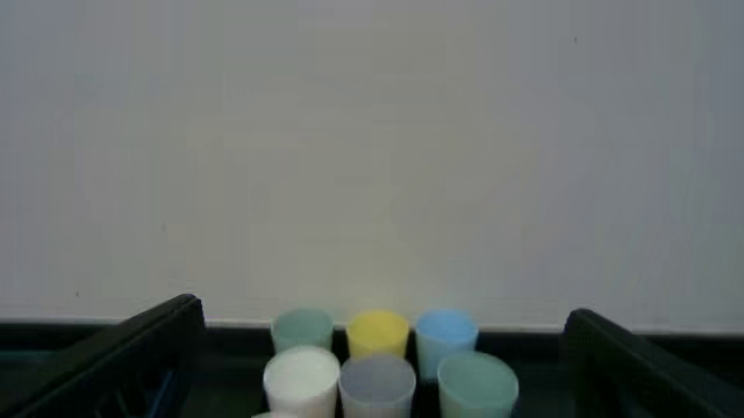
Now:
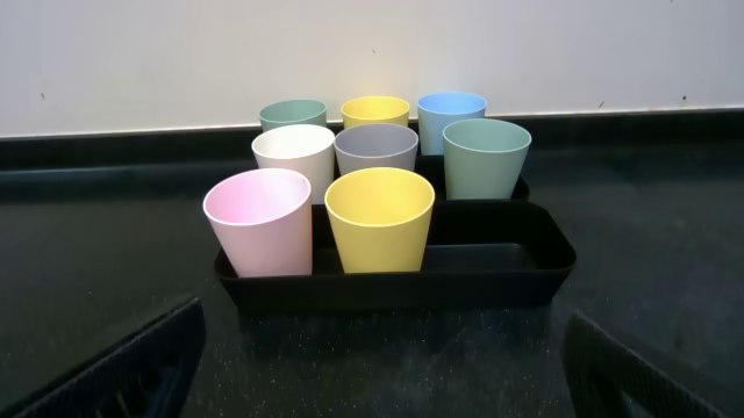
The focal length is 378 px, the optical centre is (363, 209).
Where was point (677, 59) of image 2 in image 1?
[647, 290]
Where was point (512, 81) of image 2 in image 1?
[501, 301]
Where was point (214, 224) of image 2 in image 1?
out of view
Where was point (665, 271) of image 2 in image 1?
out of view
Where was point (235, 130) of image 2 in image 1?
[247, 329]
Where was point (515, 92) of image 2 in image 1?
[505, 310]
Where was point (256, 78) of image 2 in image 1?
[272, 286]
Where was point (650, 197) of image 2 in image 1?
out of view
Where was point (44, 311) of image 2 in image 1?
out of view
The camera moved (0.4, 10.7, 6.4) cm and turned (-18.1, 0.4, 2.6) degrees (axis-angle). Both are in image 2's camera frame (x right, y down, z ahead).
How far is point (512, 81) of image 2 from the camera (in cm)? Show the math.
Same point in image 1: (501, 301)
Lens distortion: small
Without the rotation = (501, 301) rotated by (18.1, -0.4, -2.6) degrees = (496, 174)
Parallax in y = 174 - 81 = 93 px
Pixels from centre = 174 - 209 = -35 px
Depth = (focal length * move down - pixels from centre * move ahead) / parallax = (378 * 10.7 - (-35) * 6.4) / 93 = (4044.6 - (-224)) / 93 = 4268.6 / 93 = 45.9 cm
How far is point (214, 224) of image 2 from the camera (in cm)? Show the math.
Same point in image 1: out of view, so can't triangulate
Estimated depth ~ 24.2 cm
